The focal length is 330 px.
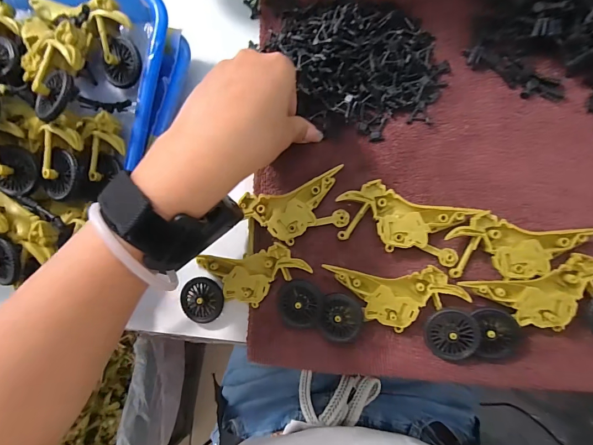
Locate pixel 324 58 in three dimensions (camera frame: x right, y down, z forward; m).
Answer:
(0.023, -0.134, 0.274)

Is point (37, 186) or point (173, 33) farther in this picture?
point (173, 33)

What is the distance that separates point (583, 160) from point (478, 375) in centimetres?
18.3

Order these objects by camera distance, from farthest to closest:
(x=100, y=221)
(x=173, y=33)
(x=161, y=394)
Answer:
1. (x=161, y=394)
2. (x=173, y=33)
3. (x=100, y=221)

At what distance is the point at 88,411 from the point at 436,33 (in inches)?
42.48

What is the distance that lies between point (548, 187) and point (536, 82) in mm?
84

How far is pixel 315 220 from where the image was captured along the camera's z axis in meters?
0.268

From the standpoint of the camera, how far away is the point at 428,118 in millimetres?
266

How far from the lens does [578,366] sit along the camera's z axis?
8.86 inches

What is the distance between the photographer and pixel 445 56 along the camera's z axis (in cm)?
27.5

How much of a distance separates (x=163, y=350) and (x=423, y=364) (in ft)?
2.200

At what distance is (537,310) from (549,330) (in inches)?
0.74

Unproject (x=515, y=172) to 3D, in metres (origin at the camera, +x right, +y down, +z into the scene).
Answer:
(0.174, -0.039, 0.254)

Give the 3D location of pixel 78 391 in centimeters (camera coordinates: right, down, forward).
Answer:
(-12.4, 9.6, 19.0)

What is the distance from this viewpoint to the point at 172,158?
0.598 ft

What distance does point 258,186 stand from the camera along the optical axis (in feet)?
0.939

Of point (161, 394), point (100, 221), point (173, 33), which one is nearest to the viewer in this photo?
point (100, 221)

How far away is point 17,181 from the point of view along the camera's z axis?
0.850 feet

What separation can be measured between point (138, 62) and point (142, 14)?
0.044 meters

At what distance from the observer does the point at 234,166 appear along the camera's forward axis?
193 mm

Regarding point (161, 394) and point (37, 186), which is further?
point (161, 394)

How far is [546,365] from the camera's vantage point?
8.99 inches
